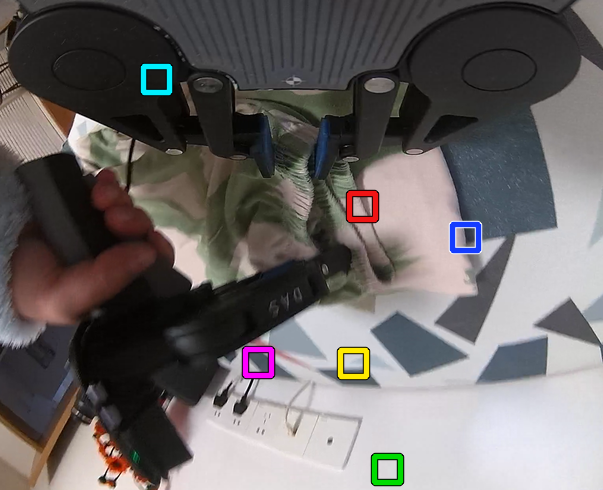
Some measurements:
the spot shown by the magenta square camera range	22.5in
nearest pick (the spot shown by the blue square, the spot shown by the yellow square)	the spot shown by the blue square
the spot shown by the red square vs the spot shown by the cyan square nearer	the spot shown by the cyan square
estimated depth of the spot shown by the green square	13.0in
